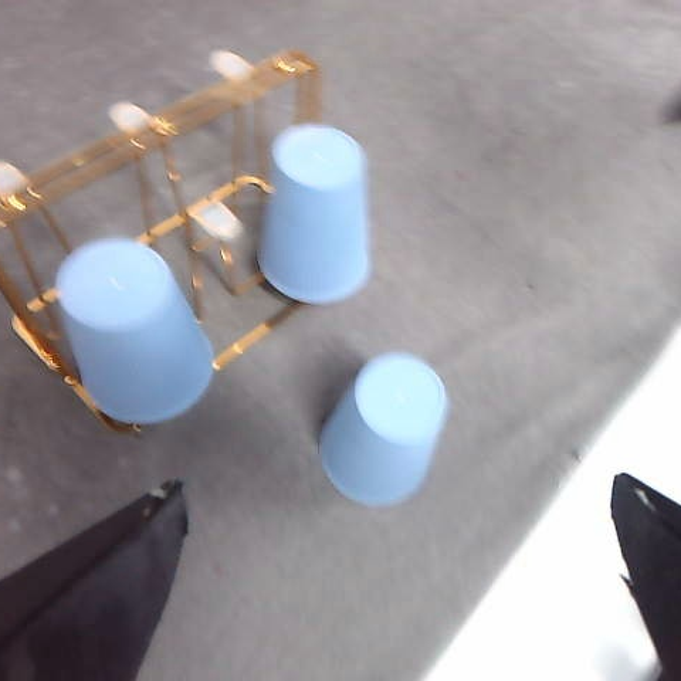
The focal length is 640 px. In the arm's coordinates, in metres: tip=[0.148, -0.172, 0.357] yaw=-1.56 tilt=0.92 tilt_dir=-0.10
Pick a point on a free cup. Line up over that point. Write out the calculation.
Free cup: pixel (386, 430)
Where the gripper would land: (330, 671)
Error right in the image: about 0.020 m
Error up in the image: about 0.109 m
Image right, in the arm's axes = (cos(yaw), sin(yaw)) = (cos(-1.56), sin(-1.56)) = (0.011, -1.000)
Image up, in the arm's axes = (-sin(yaw), cos(yaw)) = (1.000, 0.011)
Move = error right * image right + error up * image up = 0.020 * (0.011, -1.000) + 0.109 * (1.000, 0.011) = (0.109, -0.019) m
Target = tip + move = (0.148, -0.172) + (0.109, -0.019) = (0.257, -0.191) m
Distance to move = sqrt(0.109^2 + (-0.019)^2) = 0.111 m
Lined up already (within 0.02 m)? 0.111 >= 0.02, so no
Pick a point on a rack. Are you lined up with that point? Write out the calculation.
Rack: pixel (21, 304)
Where the gripper would land: (330, 671)
Error right in the image: about -0.197 m
Error up in the image: about 0.185 m
Image right, in the arm's axes = (cos(yaw), sin(yaw)) = (cos(-1.56), sin(-1.56)) = (0.011, -1.000)
Image up, in the arm's axes = (-sin(yaw), cos(yaw)) = (1.000, 0.011)
Move = error right * image right + error up * image up = -0.197 * (0.011, -1.000) + 0.185 * (1.000, 0.011) = (0.183, 0.199) m
Target = tip + move = (0.148, -0.172) + (0.183, 0.199) = (0.331, 0.027) m
Distance to move = sqrt(0.183^2 + 0.199^2) = 0.270 m
Lined up (within 0.02 m)? 0.270 >= 0.02, so no
